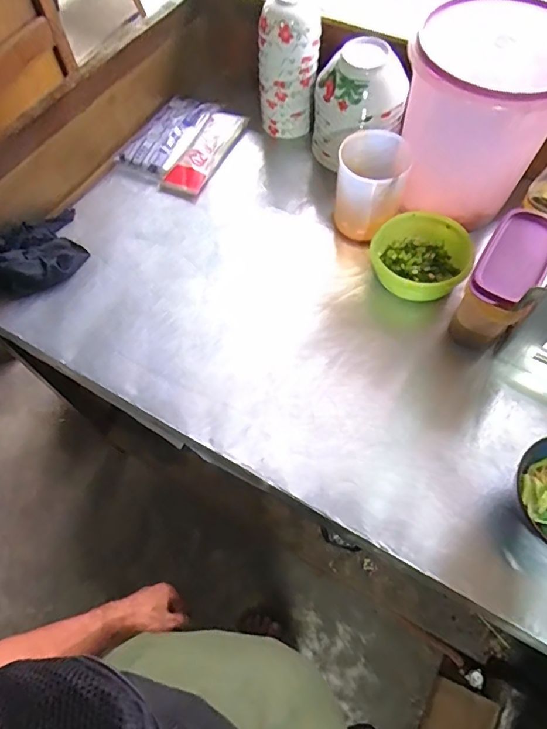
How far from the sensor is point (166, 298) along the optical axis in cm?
79.6

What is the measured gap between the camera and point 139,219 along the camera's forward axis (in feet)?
2.846

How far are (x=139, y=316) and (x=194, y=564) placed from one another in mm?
929

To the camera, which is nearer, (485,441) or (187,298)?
(485,441)

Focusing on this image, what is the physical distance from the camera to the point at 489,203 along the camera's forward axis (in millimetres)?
782

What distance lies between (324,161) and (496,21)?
36.0 centimetres

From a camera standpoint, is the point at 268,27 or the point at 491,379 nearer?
the point at 491,379

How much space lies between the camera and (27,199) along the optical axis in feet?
2.730

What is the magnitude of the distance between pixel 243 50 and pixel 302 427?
944 mm

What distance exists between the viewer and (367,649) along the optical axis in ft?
4.098

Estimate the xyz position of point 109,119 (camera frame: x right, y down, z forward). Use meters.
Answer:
(-0.319, -0.479, 0.911)

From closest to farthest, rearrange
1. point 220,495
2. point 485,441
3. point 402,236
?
point 485,441 → point 402,236 → point 220,495

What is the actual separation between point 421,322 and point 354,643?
96.0 cm

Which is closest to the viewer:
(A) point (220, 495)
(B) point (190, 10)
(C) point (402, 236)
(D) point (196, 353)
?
(D) point (196, 353)

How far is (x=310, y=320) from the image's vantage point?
0.765m

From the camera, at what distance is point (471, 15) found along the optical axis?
2.159ft

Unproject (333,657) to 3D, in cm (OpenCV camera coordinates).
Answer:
(16.2, 79.2, 126.0)

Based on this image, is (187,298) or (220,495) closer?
(187,298)

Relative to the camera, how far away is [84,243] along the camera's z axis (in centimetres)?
85.1

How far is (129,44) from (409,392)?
828 millimetres

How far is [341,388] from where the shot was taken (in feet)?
2.322

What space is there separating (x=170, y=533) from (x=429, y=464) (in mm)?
1013

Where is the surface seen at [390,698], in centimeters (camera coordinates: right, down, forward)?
(30.2, 86.2, 120.3)
